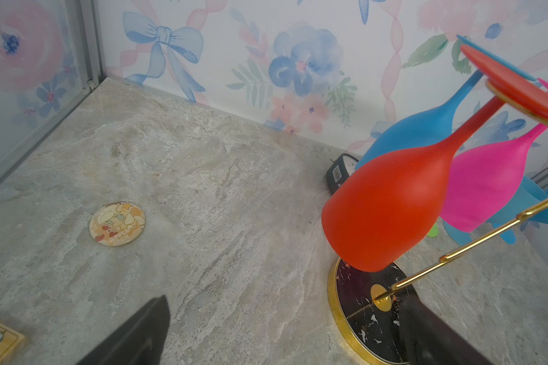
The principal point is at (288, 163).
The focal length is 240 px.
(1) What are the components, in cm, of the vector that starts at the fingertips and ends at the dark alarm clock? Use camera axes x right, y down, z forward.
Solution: [11.7, -5.7, 37.8]
